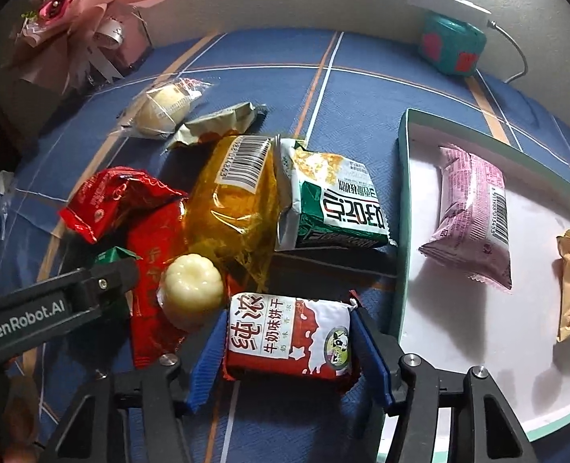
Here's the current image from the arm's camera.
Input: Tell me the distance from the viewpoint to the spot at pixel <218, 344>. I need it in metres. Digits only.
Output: 0.092
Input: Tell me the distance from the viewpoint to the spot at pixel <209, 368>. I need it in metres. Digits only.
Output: 0.078
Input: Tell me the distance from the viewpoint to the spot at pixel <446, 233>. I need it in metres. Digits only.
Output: 0.117
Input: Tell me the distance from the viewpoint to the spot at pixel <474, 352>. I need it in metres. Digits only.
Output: 0.110
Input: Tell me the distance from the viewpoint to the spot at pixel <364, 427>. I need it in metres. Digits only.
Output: 0.103
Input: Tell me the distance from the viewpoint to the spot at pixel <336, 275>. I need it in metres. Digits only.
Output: 0.143
